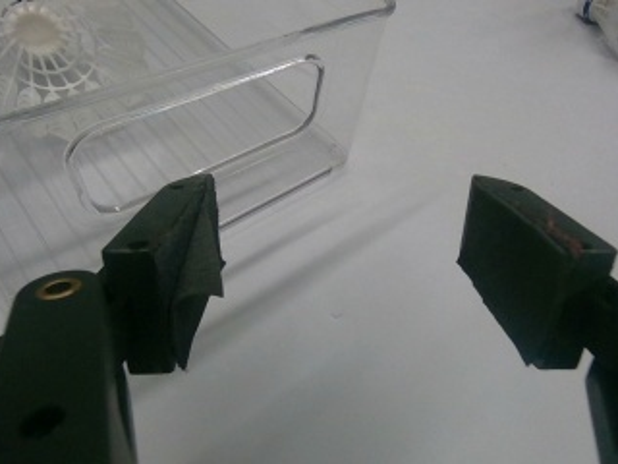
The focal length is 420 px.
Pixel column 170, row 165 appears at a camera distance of 190 millimetres.
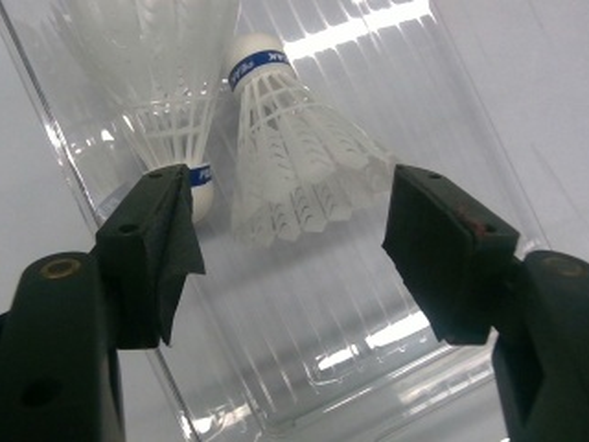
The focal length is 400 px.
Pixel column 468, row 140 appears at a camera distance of 187 millimetres.
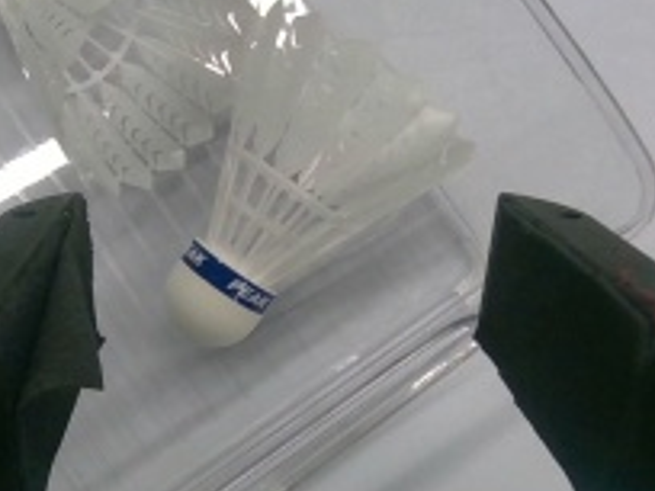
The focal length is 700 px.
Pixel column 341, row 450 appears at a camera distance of 192 millimetres.
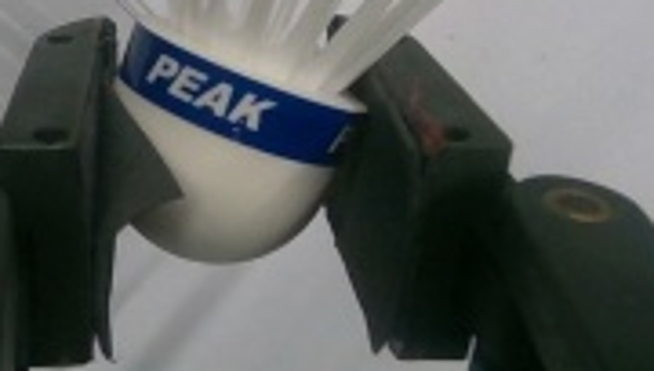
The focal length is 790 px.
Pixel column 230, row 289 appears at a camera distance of 208 millimetres.
